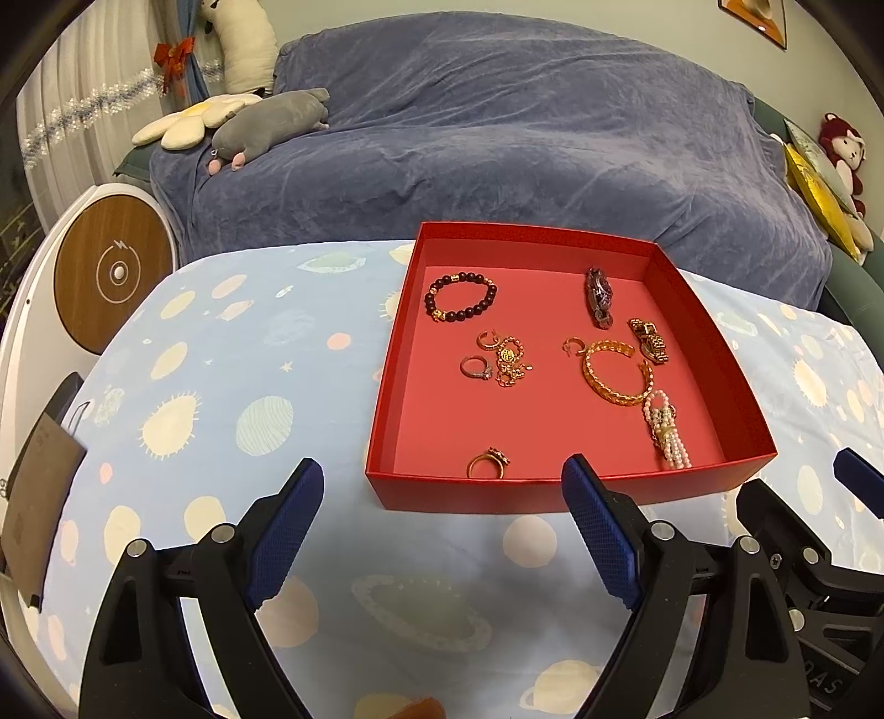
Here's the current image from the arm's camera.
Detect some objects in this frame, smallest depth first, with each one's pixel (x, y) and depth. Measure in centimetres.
- gold ring: [492, 454], 19.3 cm
- pearl bracelet: [661, 421], 19.7 cm
- red box: [443, 440], 20.6 cm
- gold bangle: [610, 395], 21.9 cm
- black bead bracelet: [437, 315], 27.2 cm
- gray plush toy: [248, 134], 70.3 cm

